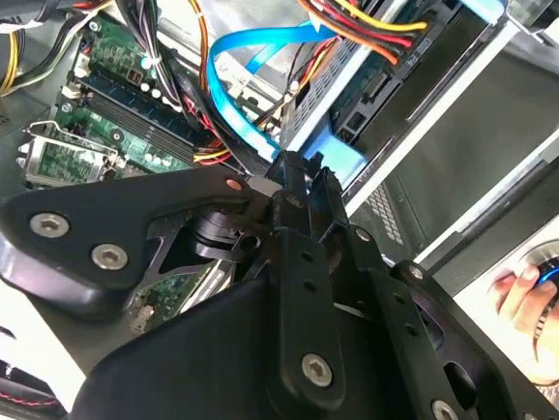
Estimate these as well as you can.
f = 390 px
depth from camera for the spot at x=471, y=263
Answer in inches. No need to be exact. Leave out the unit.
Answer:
7
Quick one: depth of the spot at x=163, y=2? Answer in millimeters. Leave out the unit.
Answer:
271
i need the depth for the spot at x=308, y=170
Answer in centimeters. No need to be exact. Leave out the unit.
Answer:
15
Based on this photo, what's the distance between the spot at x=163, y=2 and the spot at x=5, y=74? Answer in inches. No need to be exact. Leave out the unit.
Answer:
6
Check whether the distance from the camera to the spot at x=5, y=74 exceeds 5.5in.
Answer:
yes
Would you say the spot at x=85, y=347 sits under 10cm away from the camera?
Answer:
yes
